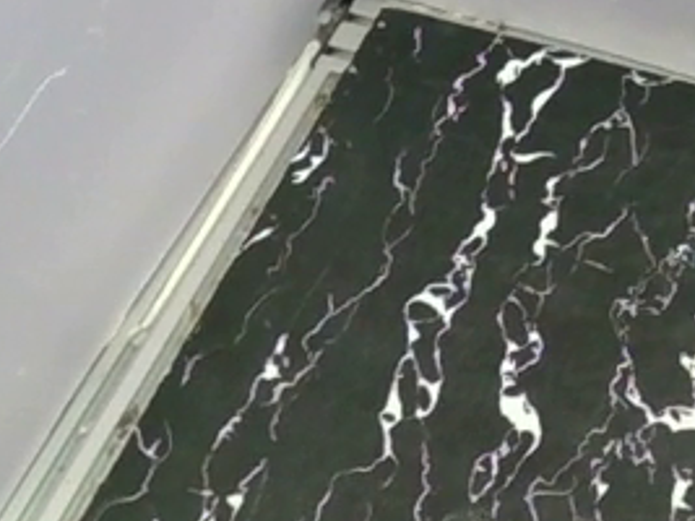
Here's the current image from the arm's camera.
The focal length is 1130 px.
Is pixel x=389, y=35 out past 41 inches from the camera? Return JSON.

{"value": false}

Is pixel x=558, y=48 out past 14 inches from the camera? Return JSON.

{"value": true}

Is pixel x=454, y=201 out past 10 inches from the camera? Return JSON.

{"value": true}

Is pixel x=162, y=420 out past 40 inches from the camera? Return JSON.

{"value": false}

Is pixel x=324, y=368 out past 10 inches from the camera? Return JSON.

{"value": true}

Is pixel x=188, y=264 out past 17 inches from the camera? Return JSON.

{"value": true}

